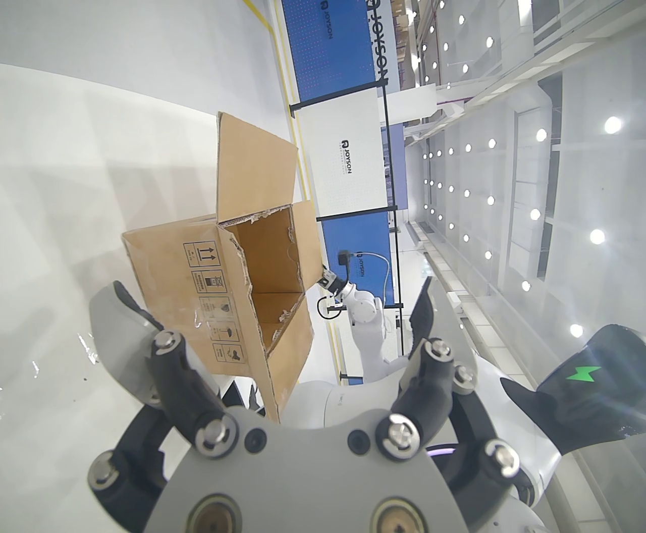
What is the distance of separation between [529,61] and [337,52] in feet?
11.70

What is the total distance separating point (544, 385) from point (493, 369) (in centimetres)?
10.2

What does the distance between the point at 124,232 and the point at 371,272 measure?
10.883 feet

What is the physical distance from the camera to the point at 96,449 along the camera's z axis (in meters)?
0.27

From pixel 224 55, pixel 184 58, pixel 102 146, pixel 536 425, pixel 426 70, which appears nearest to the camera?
pixel 102 146

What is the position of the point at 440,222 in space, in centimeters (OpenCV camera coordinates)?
(412.5, -150.5, 743.2)

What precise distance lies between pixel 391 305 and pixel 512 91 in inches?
197.18

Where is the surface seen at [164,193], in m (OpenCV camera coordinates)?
(-0.248, -0.133, 0.407)

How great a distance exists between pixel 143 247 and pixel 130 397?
21.1cm

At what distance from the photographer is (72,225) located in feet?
0.90

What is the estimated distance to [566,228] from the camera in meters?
3.96

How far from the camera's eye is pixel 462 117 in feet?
18.84

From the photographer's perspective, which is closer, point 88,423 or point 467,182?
point 88,423

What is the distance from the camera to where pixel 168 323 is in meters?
0.36

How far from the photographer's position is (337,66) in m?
2.61

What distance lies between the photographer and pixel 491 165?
17.594 feet

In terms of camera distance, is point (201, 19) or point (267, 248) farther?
point (201, 19)

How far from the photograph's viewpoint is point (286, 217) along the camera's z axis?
0.57m

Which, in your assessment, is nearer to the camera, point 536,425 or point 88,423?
point 88,423

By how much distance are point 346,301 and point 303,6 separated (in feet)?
11.36

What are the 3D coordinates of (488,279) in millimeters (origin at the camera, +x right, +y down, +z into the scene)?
(4548, 208, 5958)

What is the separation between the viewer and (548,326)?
14.280 feet

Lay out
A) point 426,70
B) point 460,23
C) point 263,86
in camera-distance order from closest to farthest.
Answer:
point 263,86 → point 460,23 → point 426,70
